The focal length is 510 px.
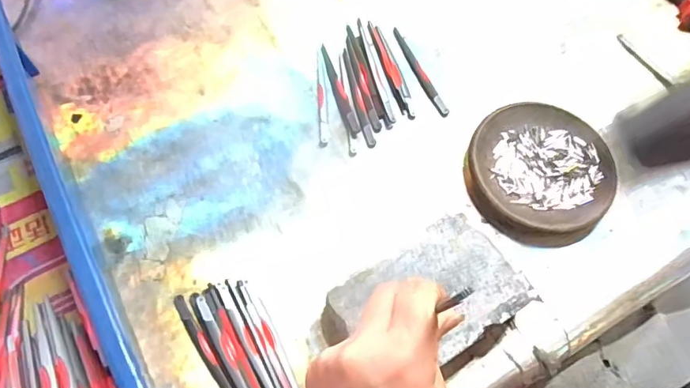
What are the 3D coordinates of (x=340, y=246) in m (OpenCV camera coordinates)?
(-0.003, 0.040, 0.395)

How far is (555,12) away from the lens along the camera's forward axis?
1.627 feet

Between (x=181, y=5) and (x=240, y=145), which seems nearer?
(x=240, y=145)

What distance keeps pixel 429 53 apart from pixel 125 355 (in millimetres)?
346

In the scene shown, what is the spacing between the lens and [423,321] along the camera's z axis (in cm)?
23.9

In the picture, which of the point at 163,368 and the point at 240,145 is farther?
the point at 240,145

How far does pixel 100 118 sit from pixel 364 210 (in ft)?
0.784

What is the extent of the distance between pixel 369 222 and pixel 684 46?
13.85 inches

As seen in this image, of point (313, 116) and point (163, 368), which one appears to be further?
point (313, 116)

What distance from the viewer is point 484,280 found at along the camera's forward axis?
34.2 cm

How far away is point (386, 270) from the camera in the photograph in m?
0.344

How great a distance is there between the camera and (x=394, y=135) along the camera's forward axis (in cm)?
42.9

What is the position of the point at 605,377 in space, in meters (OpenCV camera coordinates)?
(0.207, 0.145, 0.404)

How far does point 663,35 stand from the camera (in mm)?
484

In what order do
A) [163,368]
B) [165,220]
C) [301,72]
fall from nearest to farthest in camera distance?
1. [163,368]
2. [165,220]
3. [301,72]

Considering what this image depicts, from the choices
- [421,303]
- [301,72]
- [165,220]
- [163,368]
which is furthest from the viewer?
[301,72]

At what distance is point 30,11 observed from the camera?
1.588 ft

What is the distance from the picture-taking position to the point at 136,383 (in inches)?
11.11

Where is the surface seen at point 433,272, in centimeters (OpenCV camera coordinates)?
(5.9, 5.3, 34.4)

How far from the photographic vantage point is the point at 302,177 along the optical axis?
41.5 centimetres

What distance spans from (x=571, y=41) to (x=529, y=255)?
223mm

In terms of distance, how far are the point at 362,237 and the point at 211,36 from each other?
0.240m

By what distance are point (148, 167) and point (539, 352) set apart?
330 mm
